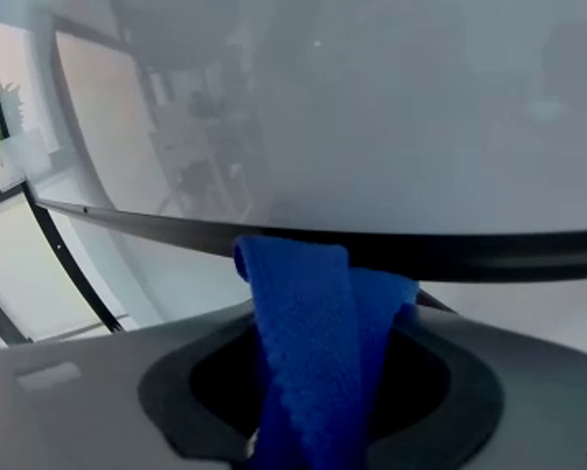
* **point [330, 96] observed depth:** 0.097m
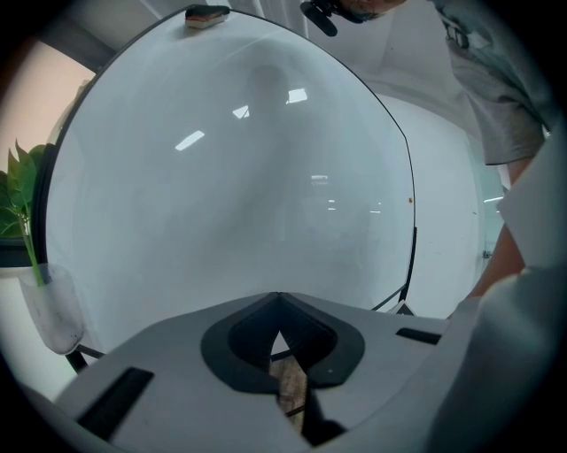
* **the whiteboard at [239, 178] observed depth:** 0.154m
